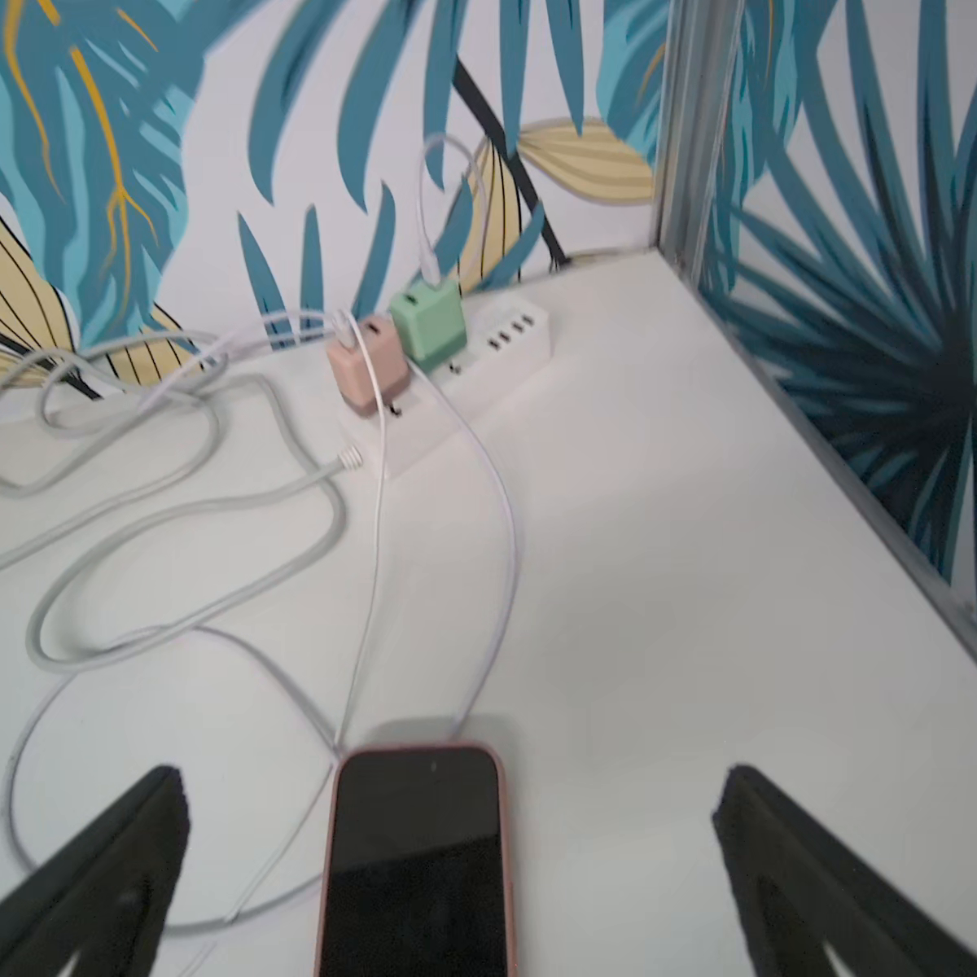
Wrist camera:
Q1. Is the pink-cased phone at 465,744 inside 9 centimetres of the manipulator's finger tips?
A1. no

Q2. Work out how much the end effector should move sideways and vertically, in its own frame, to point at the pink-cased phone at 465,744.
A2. right by 0.5 centimetres, down by 11.9 centimetres

